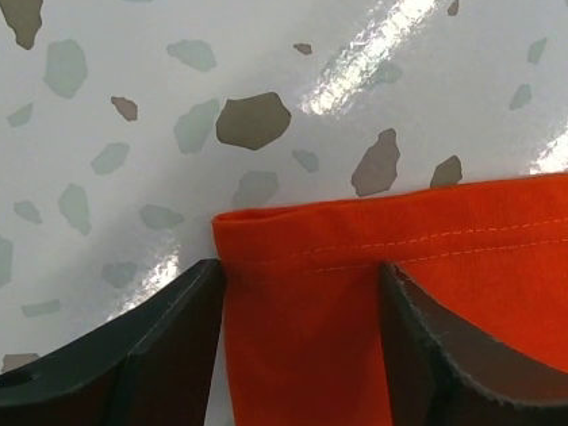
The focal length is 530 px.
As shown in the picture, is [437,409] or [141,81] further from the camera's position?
[141,81]

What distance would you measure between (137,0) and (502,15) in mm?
104

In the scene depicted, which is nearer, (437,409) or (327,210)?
(437,409)

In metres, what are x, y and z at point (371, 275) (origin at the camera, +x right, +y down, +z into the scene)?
(0.025, 0.018, 0.149)

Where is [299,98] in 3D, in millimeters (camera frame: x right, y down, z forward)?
(5, -33, 149)

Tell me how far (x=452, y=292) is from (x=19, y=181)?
0.13 meters

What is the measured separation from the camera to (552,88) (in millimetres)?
148

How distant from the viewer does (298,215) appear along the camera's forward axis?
14.7cm

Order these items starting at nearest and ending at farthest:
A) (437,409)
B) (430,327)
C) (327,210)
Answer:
(437,409), (430,327), (327,210)

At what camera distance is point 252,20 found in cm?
14.7

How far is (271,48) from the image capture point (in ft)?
0.48

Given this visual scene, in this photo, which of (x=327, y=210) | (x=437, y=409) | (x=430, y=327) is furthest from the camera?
(x=327, y=210)

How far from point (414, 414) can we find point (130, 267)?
0.309 feet

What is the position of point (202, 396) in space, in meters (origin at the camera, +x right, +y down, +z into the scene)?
(-0.018, 0.042, 0.124)

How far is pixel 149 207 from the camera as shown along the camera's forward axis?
0.15m

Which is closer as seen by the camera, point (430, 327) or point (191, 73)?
point (430, 327)

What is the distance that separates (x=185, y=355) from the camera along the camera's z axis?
0.11m

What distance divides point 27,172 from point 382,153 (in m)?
0.10

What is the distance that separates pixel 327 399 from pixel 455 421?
94 millimetres

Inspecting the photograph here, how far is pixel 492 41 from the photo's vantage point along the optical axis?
5.76 inches

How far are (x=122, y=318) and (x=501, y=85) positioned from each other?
0.12 meters

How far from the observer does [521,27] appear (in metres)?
0.15

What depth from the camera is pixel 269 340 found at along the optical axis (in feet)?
0.50
